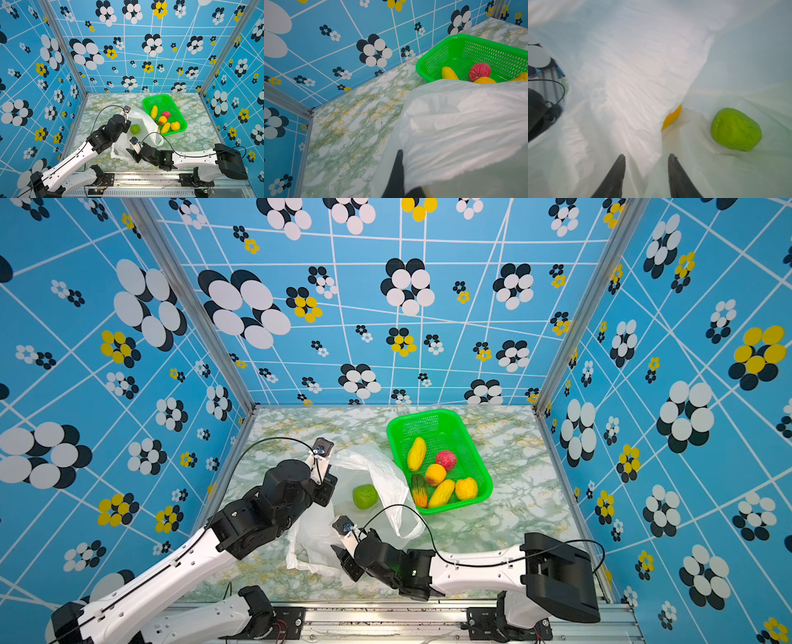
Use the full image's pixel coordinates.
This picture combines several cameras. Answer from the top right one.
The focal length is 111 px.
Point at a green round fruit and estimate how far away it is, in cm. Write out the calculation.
Position in the image: (736, 129)
Endpoints: (726, 147), (745, 114)
Size in the image = √((745 − 726)² + (147 − 114)²) = 38 px
Physical size ≈ 7.0 cm
Distance = focal length × physical size / size in the image = 111 × 7.0 / 38 = 20.4 cm
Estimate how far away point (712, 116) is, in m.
0.28
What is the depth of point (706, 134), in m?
0.25
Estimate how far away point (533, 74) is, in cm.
43.3
